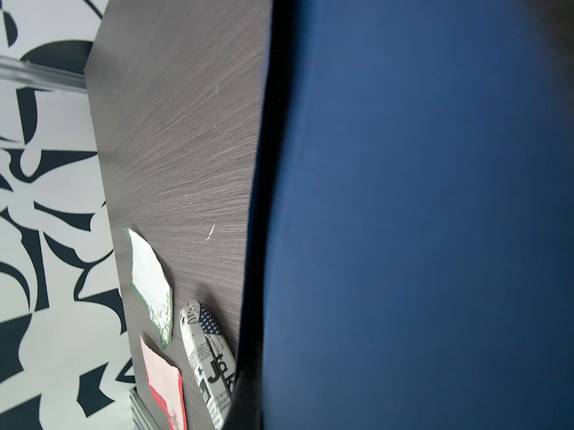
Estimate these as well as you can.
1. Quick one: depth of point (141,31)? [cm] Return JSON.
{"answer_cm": 29.1}
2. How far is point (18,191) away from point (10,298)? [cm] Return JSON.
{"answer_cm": 20.8}
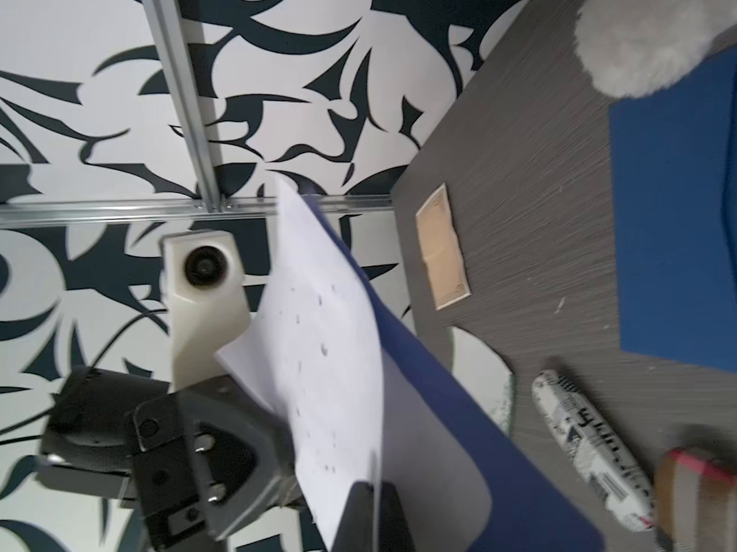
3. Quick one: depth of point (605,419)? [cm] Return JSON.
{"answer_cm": 39.1}
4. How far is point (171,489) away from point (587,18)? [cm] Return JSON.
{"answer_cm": 33.9}
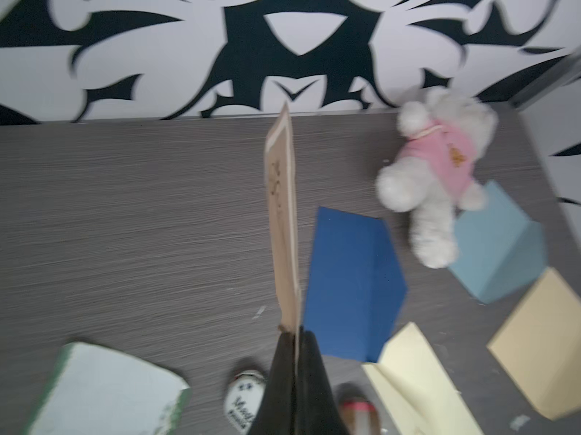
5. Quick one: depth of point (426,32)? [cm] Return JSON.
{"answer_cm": 39.7}
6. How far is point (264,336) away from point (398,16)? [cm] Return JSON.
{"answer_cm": 50.0}
